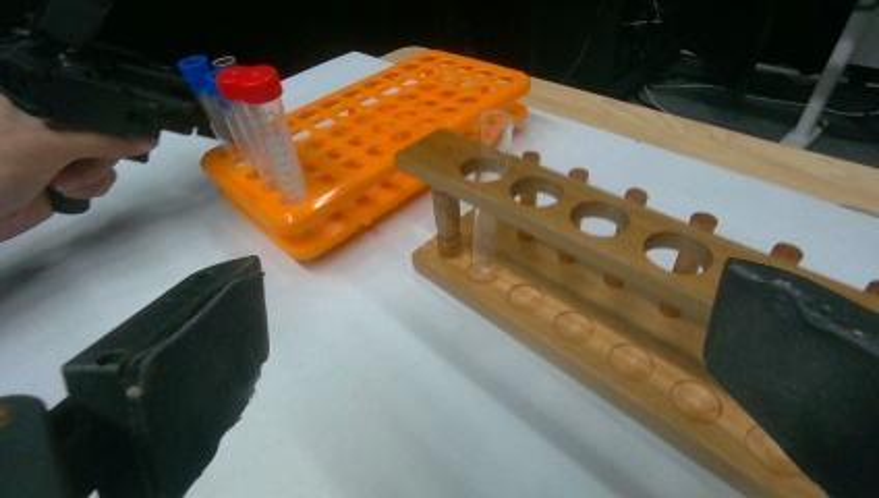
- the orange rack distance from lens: 37 centimetres
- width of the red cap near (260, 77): 2 centimetres
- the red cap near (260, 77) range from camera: 22 centimetres
